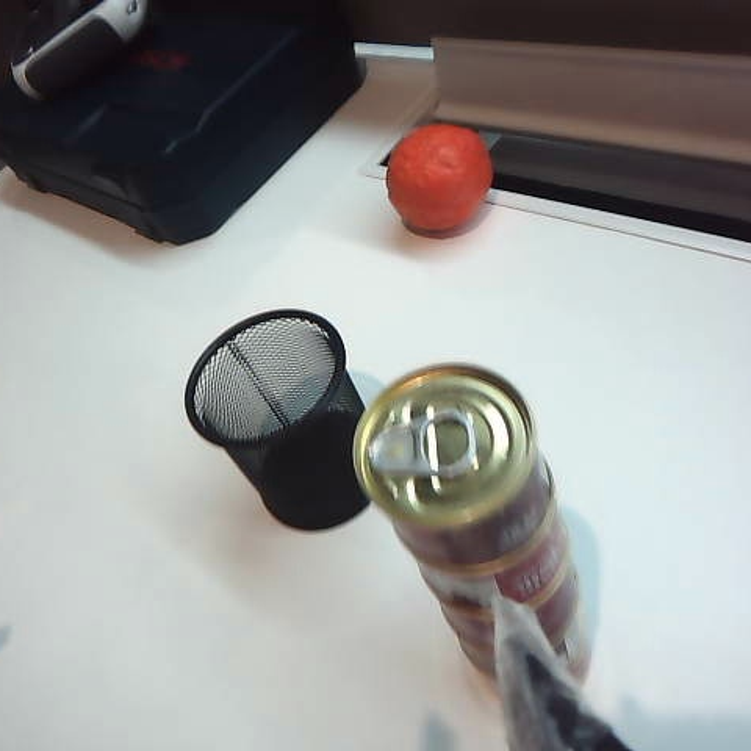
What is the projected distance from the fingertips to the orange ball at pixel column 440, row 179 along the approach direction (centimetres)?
~42.3 cm

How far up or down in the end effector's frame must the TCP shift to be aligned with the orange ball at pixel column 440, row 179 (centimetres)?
5.9 cm down

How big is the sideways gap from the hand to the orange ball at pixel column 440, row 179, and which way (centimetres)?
10.4 cm right

